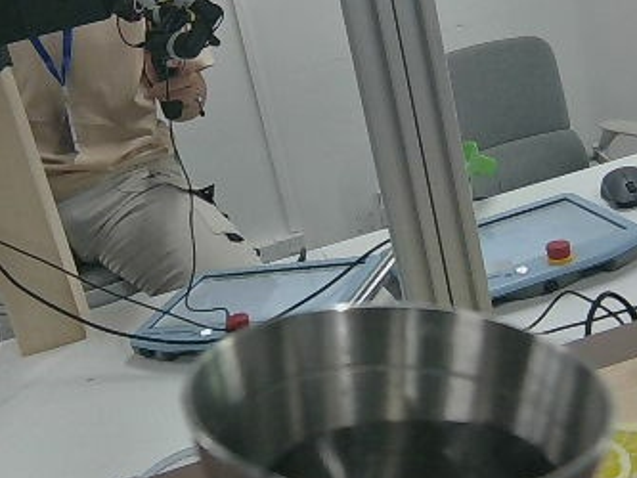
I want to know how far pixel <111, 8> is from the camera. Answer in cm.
About 116.8 cm

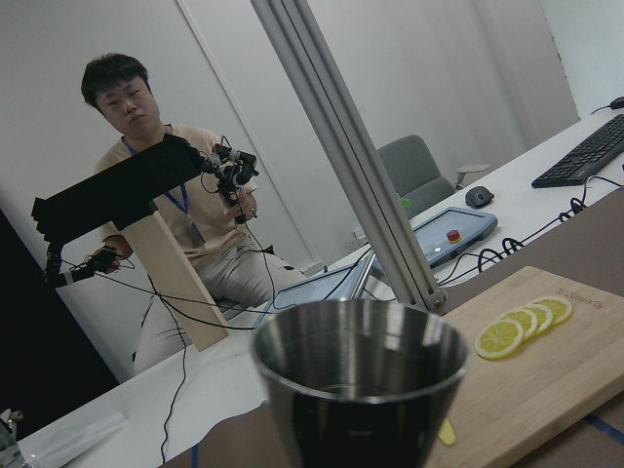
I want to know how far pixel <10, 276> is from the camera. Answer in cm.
About 215.9 cm

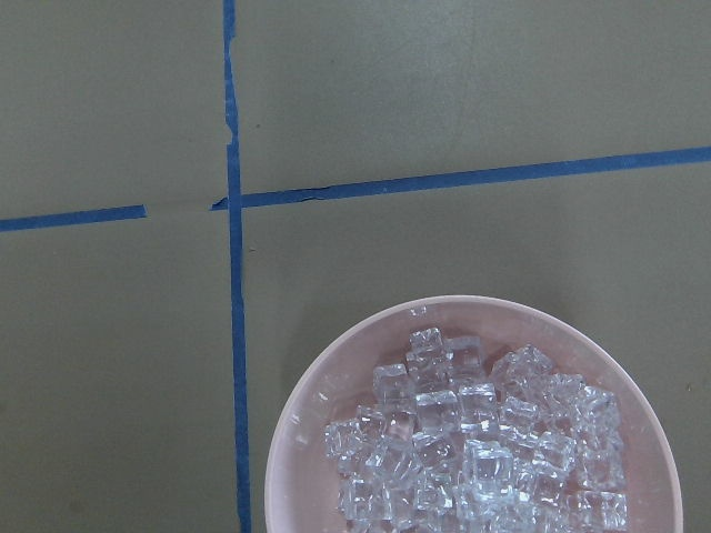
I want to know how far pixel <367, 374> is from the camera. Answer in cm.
About 32.9 cm

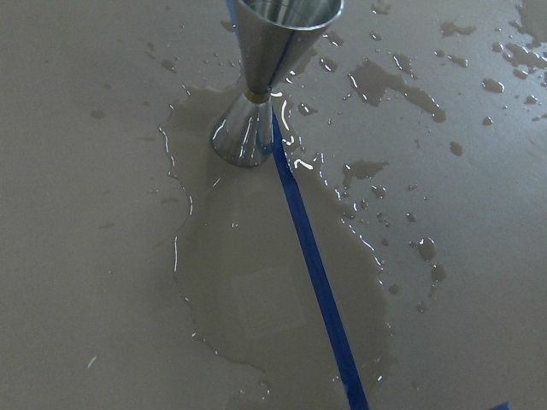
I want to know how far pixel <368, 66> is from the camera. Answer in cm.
About 32.0 cm

